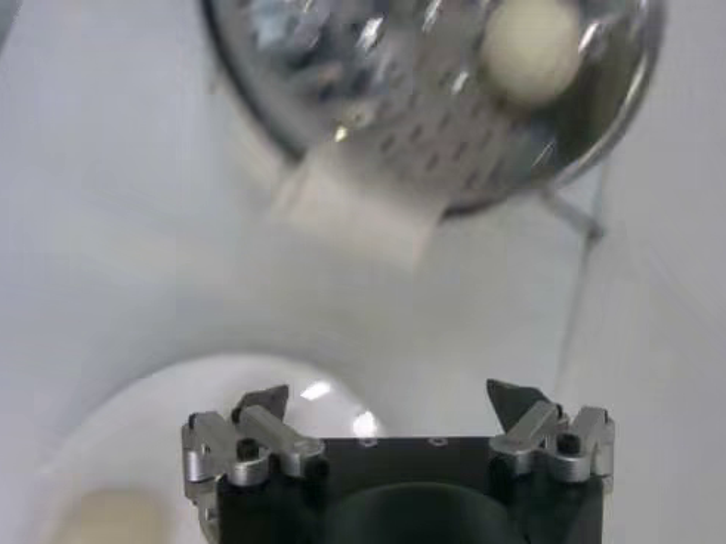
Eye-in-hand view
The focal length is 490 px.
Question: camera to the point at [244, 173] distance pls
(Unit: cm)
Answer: Close to 44.3 cm.

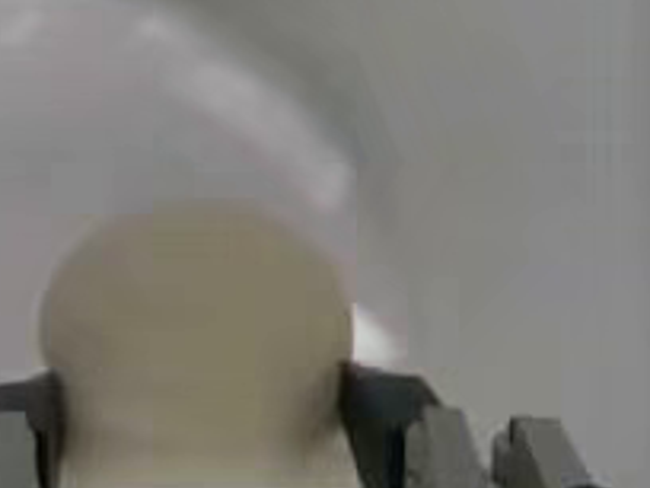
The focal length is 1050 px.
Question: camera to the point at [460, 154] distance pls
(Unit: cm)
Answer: Close to 47.7 cm.

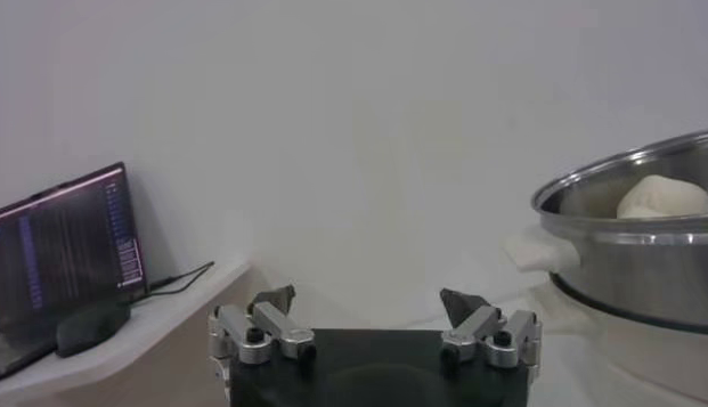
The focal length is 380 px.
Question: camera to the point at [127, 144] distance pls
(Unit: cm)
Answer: Close to 72.3 cm.

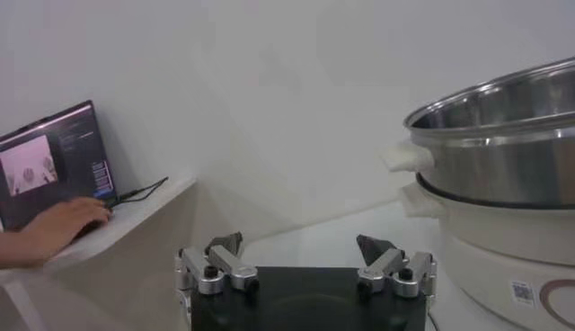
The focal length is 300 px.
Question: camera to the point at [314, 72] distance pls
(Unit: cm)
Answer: Close to 63.5 cm.

